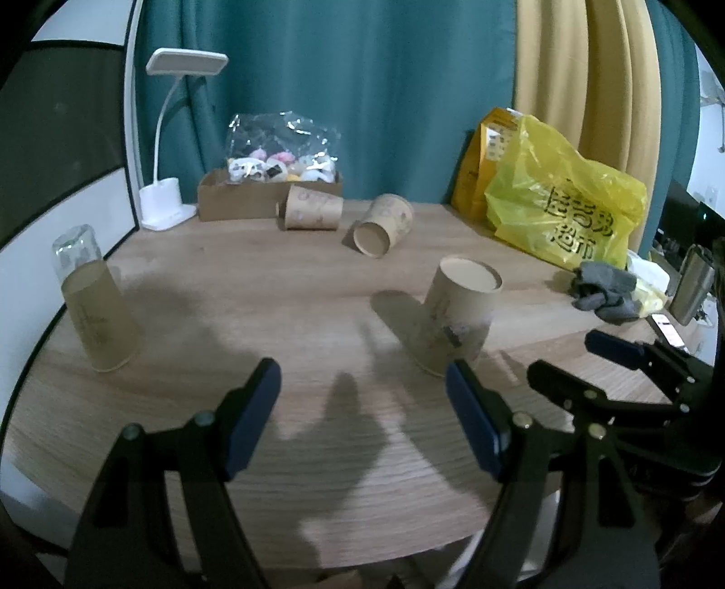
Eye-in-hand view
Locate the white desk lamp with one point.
column 163, row 200
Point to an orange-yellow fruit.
I can't see the orange-yellow fruit here.
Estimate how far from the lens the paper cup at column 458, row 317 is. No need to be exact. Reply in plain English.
Around 190 millimetres.
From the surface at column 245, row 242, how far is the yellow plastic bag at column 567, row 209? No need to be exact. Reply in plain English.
About 551 millimetres.
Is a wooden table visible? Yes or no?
Yes.
